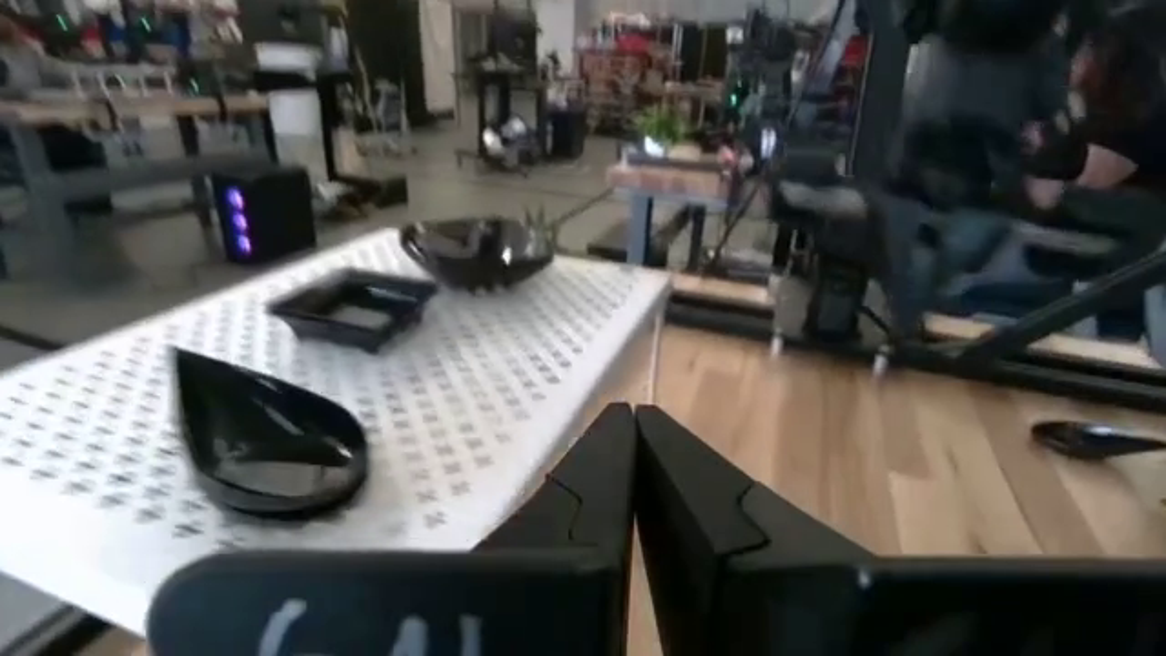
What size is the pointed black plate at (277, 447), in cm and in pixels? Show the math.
Physical size ≈ 6.3 cm
Opposite edges: (180, 421), (364, 478)
Apparent size = √((364 - 180)² + (478 - 421)²) = 193 px
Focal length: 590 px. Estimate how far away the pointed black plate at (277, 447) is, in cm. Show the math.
Distance = focal length × physical size / apparent size = 590 × 6.3 / 193 = 19.3 cm
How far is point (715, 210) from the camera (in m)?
1.711
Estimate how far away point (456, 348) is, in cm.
29.6
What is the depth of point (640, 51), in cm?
453.6
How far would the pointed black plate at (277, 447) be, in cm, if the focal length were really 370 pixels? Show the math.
Distance = focal length × physical size / apparent size = 370 × 6.3 / 193 = 12.1 cm
